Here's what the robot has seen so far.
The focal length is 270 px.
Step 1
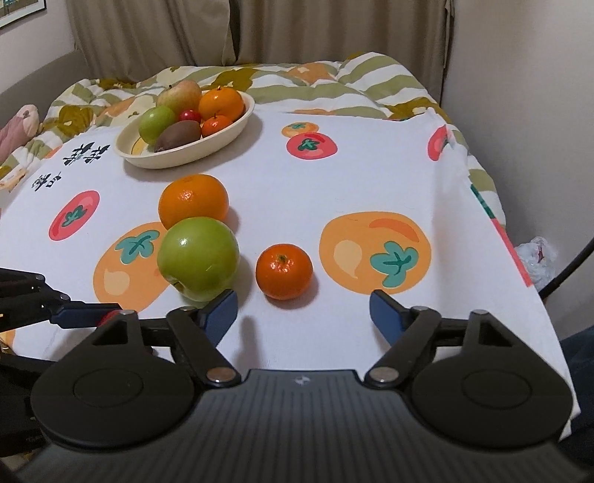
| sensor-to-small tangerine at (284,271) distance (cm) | 16.6 |
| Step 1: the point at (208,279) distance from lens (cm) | 15.4 |
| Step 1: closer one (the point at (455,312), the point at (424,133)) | point at (455,312) |
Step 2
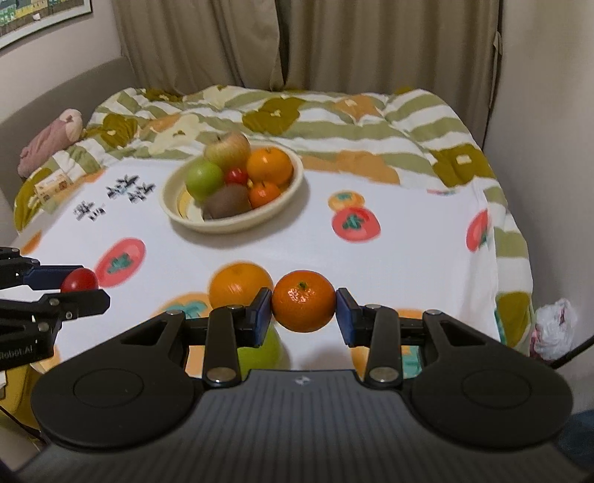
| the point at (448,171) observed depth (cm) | 70.2 |
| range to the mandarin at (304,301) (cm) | 12.8 |
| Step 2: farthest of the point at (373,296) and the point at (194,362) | point at (373,296) |
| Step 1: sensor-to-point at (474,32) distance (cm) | 72.4 |
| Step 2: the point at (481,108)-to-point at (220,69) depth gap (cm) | 24.8 |
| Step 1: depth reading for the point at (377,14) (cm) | 98.2 |
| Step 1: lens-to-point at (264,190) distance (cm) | 25.9 |
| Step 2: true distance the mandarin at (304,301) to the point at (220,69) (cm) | 153.1 |
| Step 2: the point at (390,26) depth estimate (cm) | 97.4 |
